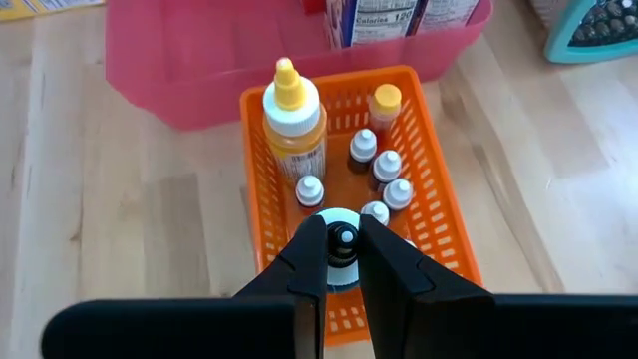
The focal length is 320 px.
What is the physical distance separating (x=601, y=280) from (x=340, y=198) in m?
0.184

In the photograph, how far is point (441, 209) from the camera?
18.7 cm

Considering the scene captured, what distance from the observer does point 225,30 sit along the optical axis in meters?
0.292

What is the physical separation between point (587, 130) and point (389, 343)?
0.907ft

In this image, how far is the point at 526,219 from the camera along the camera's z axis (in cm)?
23.0

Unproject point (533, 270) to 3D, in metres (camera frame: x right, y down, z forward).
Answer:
(0.148, 0.064, 0.219)

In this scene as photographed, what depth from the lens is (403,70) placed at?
20.4cm

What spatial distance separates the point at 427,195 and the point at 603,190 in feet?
0.484

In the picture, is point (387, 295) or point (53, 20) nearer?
point (387, 295)

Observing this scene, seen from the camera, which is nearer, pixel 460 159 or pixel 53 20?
pixel 460 159

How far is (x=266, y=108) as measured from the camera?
15.4 cm

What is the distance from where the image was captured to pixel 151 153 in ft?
0.832

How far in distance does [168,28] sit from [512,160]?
31.4 cm

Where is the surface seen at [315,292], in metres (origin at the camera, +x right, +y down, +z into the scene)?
(0.000, 0.022, 0.060)

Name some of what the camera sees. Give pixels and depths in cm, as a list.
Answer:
- yellow squeeze bottle (295, 125): 15.3 cm
- orange basket (439, 199): 18.8 cm

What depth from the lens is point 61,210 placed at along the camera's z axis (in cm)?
23.9

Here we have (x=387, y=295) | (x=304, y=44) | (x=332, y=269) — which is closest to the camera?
(x=387, y=295)

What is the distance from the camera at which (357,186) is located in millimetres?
237
